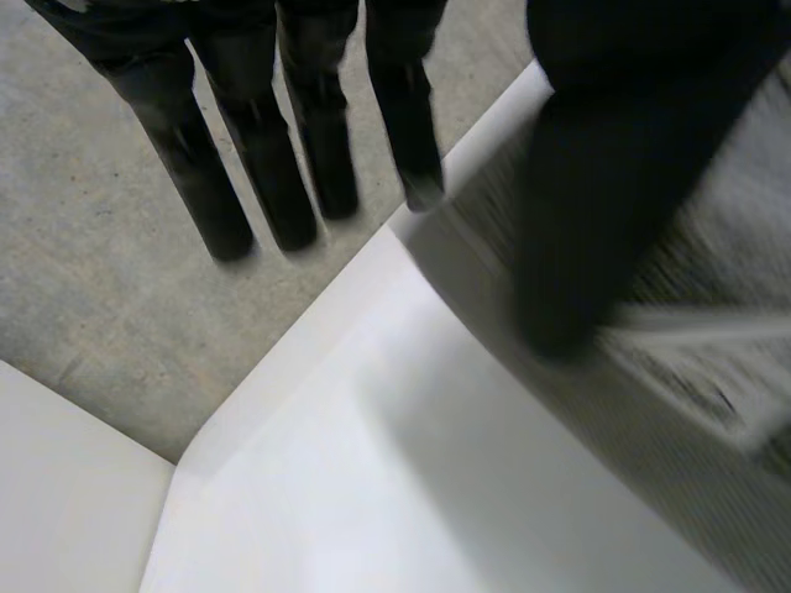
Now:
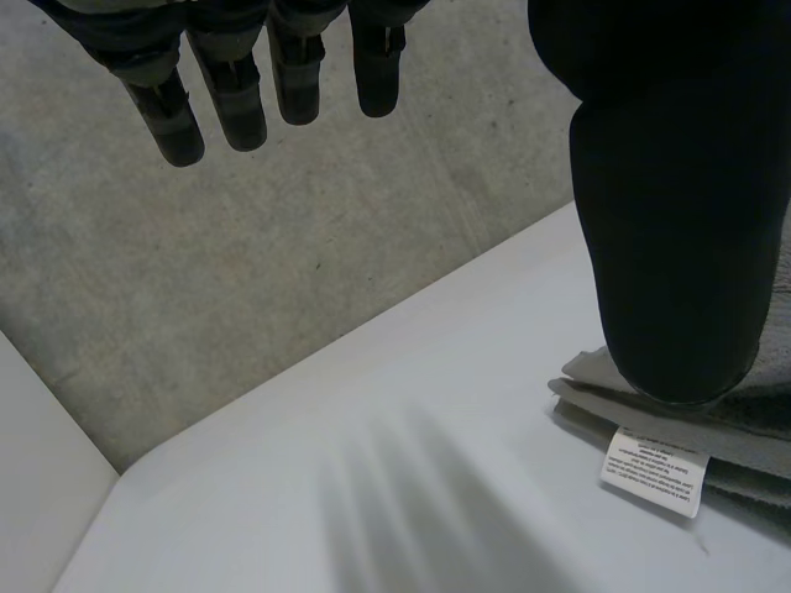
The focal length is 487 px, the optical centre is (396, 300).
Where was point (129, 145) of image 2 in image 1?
[22, 41]
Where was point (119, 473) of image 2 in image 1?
[174, 463]
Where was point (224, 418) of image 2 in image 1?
[273, 362]
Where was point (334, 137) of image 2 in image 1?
out of view
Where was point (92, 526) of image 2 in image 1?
[157, 532]
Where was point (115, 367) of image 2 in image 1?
[122, 342]
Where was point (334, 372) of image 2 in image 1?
[392, 256]
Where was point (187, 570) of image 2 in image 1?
[291, 559]
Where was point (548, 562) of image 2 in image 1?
out of view
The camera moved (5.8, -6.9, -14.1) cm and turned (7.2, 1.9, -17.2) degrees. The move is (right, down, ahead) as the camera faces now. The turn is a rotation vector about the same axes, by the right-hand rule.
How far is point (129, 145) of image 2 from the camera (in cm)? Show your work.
In image 1: (22, 41)
Lens distortion: small
Without the rotation = (22, 41) rotated by (-7.2, -1.9, 17.2) degrees = (104, 15)
Shift in y = 15 − 145 = -130 px
Pixels from centre = 15 − 300 = -285 px
Depth = (focal length × move down − pixels from centre × move ahead) / shift = (487 × (-6.9) − (-285) × (-14.1)) / (-130) = (-3360.3 − 4018.5) / (-130) = -7378.8 / (-130) = 56.8 cm
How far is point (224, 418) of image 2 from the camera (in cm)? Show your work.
In image 1: (273, 362)
Lens distortion: small
Without the rotation = (273, 362) rotated by (-7.2, -1.9, 17.2) degrees = (231, 382)
Shift in y = 382 − 418 = -36 px
Pixels from centre = 382 − 300 = 82 px
Depth = (focal length × move down − pixels from centre × move ahead) / shift = (487 × (-6.9) − 82 × (-14.1)) / (-36) = (-3360.3 − (-1156.2)) / (-36) = -2204.1 / (-36) = 61.2 cm
